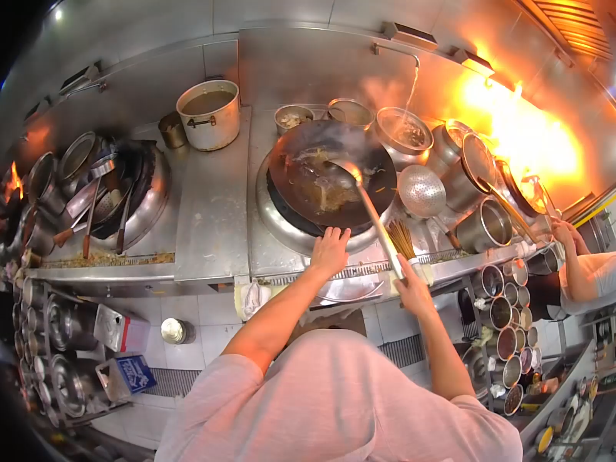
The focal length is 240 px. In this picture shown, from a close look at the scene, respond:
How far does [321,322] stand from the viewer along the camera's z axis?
1582 mm

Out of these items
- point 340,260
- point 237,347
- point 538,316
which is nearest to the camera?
point 237,347

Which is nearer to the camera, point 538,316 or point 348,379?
point 348,379

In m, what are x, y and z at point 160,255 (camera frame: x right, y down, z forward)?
(-0.609, 0.099, 0.829)

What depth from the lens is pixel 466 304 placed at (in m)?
1.597

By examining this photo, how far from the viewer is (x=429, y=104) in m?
1.421

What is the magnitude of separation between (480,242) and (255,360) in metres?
0.962

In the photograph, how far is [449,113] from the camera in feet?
4.537

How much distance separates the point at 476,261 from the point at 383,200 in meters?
0.590

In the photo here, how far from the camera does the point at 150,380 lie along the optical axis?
3.777ft

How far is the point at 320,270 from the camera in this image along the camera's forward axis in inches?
21.22

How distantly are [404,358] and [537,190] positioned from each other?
4.935 feet

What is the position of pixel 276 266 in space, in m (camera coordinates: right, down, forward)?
(-0.117, 0.128, 0.858)

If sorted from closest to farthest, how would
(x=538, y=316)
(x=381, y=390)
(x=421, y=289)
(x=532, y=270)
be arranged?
(x=381, y=390) < (x=421, y=289) < (x=538, y=316) < (x=532, y=270)

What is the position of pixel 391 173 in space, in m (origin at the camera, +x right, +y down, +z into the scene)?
(0.302, -0.211, 0.810)

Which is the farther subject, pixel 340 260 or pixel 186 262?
pixel 186 262

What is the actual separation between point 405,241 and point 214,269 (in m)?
0.705

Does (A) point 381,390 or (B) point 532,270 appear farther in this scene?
(B) point 532,270

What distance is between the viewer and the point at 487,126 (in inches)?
47.70

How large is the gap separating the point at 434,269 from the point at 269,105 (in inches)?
45.07

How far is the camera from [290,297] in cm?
47.9

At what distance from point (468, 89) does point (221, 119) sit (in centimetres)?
158.3

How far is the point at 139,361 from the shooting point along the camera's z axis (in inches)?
45.86
